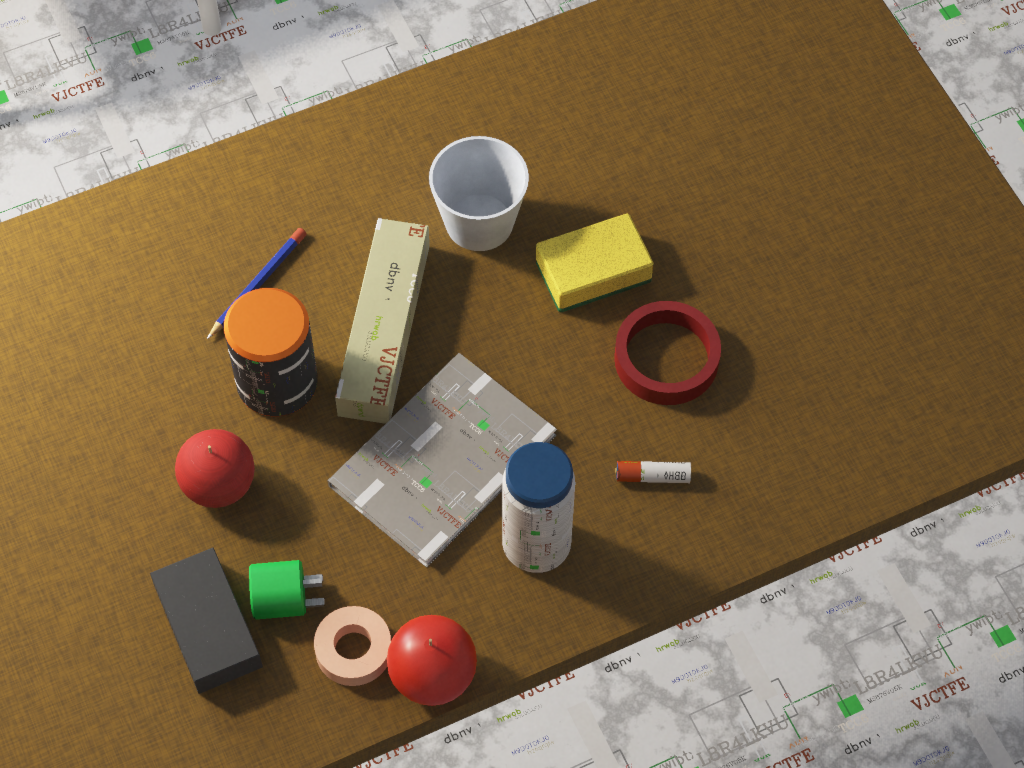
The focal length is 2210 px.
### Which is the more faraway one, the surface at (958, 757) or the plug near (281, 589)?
Farther: the surface at (958, 757)

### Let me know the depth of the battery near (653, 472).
It's 195 centimetres away.

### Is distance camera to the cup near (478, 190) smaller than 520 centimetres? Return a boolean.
true

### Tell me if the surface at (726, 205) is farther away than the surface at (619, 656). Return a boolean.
false

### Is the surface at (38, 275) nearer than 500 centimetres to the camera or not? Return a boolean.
true

